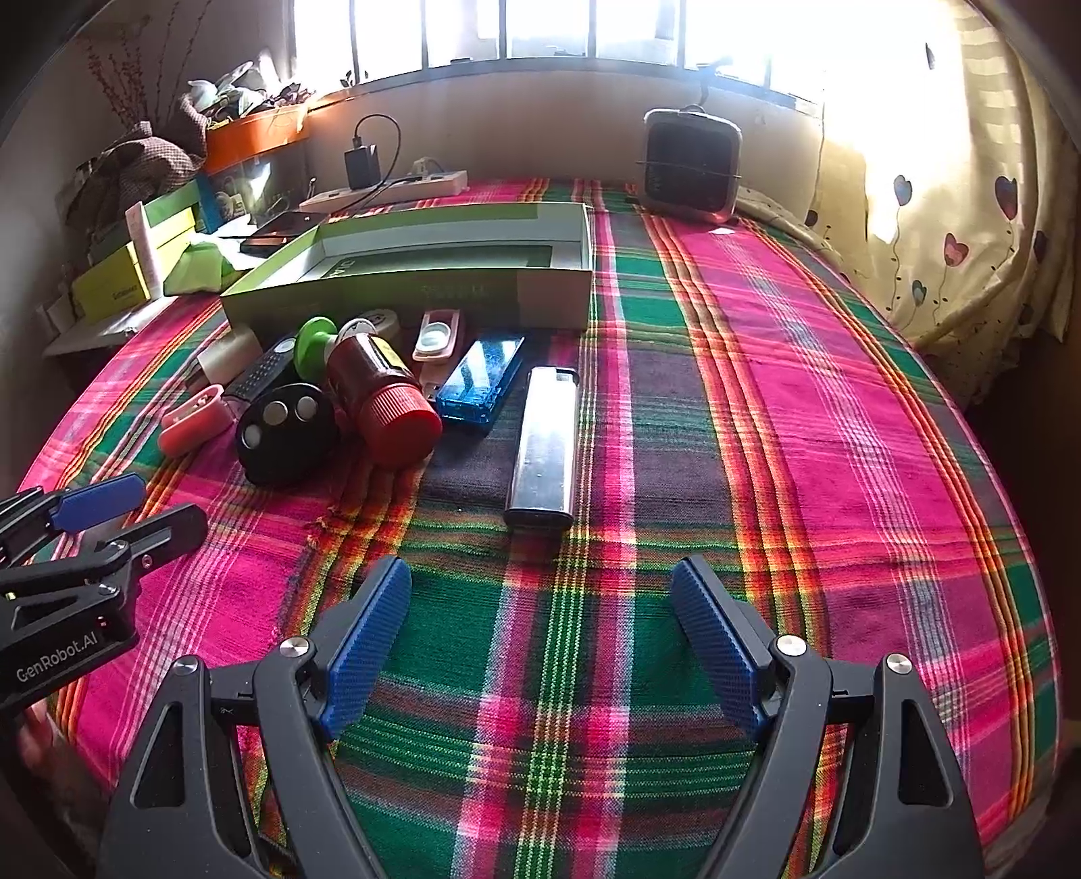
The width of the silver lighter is 0.020 meters.
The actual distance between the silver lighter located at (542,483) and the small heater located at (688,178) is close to 0.421 meters.
